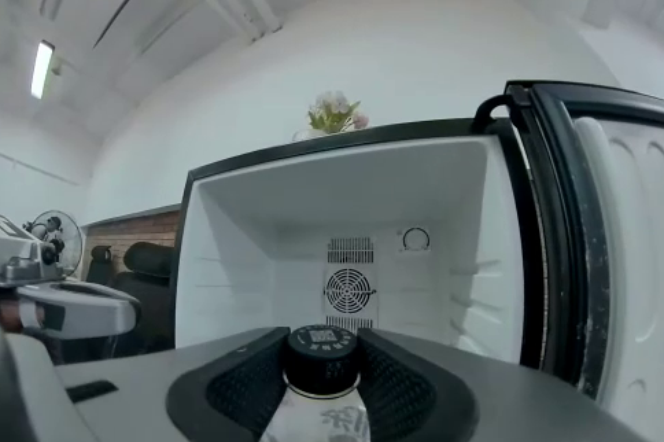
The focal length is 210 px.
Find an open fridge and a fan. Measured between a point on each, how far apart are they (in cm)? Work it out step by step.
Open fridge: pixel (246, 277), depth ≈ 36.3 cm
Fan: pixel (349, 287), depth ≈ 36.8 cm
Gap across the image ≈ 19.1 cm
Depth gap = 36.8 − 36.3 = 0.5 cm
Distance = √(gap across the image² + depth gap²) = √(19.1² + 0.5²) = 19.1 cm
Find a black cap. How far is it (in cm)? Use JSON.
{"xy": [321, 363], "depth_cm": 8.2}
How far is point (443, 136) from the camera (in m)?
0.169
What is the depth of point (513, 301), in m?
0.124
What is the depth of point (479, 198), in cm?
18.0
